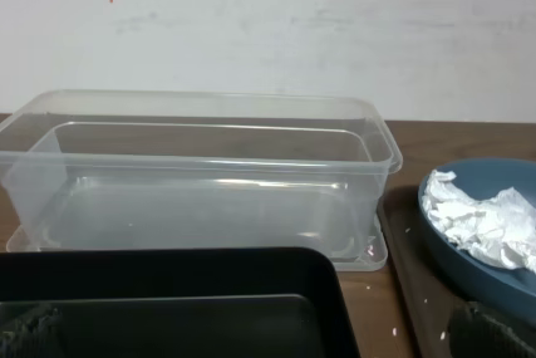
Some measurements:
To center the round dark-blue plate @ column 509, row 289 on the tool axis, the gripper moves 17 cm right and 12 cm down.
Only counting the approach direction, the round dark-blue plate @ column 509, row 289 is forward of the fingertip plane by 15 cm.
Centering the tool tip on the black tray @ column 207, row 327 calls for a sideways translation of 4 cm left.
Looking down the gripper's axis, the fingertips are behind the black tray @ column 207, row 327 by 15 cm.
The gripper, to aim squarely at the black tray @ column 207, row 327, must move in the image down.
